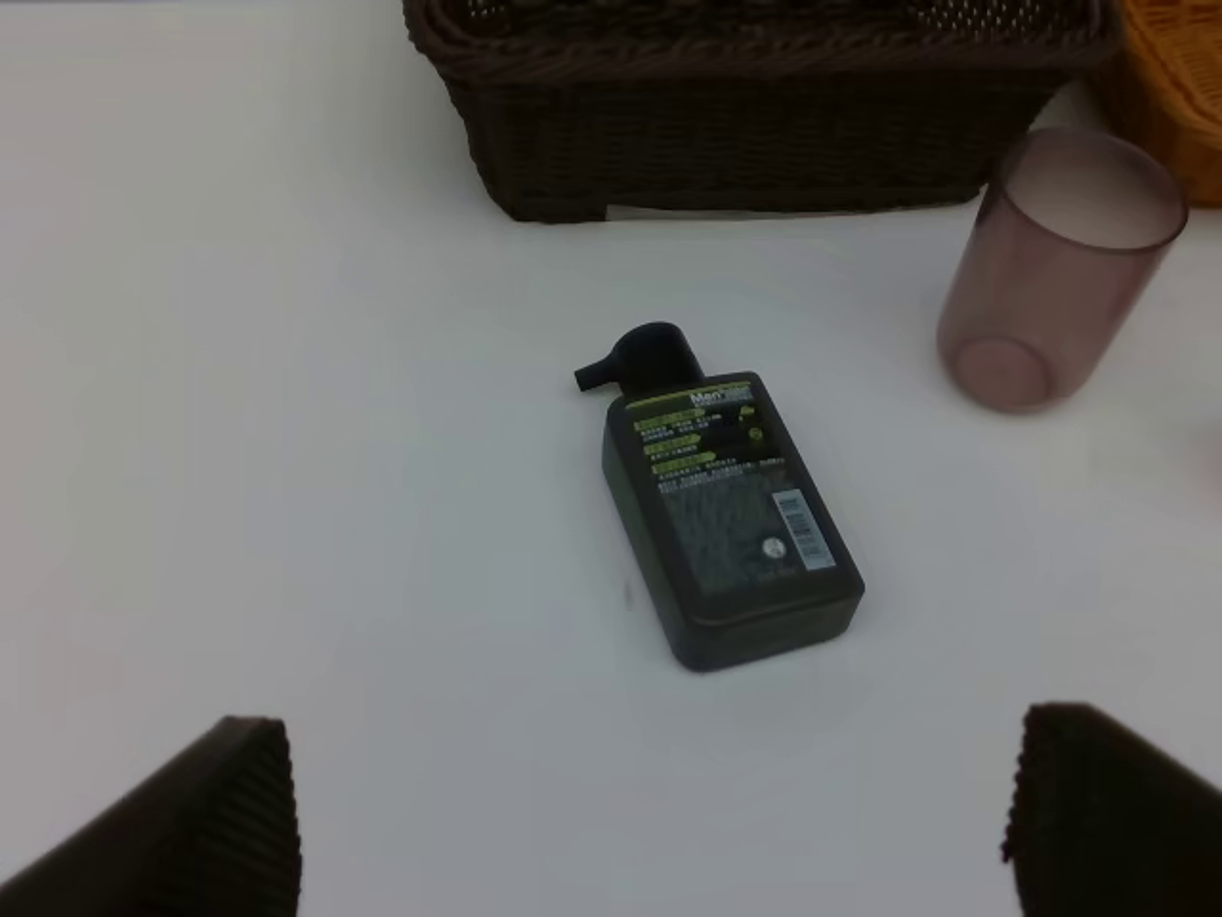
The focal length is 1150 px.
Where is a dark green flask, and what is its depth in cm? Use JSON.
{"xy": [726, 518], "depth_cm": 39.5}
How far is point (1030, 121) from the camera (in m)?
0.50
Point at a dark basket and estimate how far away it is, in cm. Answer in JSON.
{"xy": [762, 134], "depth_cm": 49.5}
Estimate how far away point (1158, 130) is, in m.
0.53
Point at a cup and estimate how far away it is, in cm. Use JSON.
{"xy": [1054, 270], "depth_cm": 41.2}
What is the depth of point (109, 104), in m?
0.57
